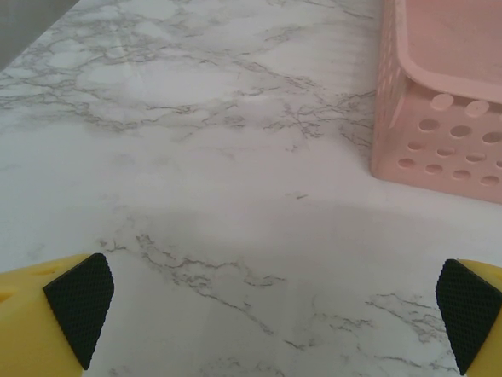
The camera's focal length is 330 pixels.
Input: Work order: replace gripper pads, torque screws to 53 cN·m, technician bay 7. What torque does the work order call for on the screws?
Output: 53 cN·m
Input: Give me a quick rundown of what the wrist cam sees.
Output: A pale marbled surface with grey veining fills most of the view. A pink container with rounded holes in its side is partly in frame at the upper right. Two yellow gripper fingers with black textured pads show at the lower left and lower right.
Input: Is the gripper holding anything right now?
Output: No, there's nothing between the fingers.
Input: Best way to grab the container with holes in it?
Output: Pinch its rim, one finger inside and one outside.
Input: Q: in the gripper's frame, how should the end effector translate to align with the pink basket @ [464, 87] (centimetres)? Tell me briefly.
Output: Slide 7.4 centimetres right and 3.8 centimetres up.
